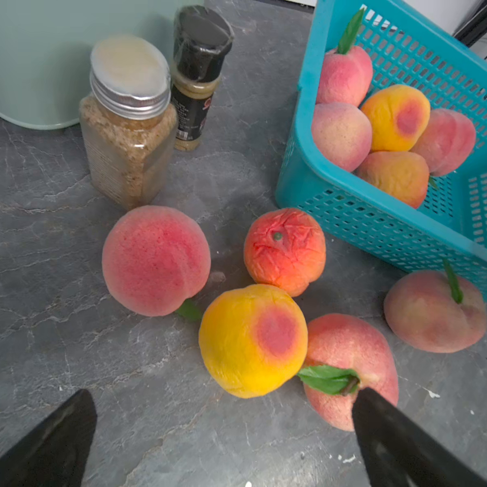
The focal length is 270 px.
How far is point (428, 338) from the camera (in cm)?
24.4
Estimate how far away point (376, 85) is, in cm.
35.4
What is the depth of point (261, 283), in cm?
21.9
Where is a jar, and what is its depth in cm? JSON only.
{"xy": [126, 112], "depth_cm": 14.8}
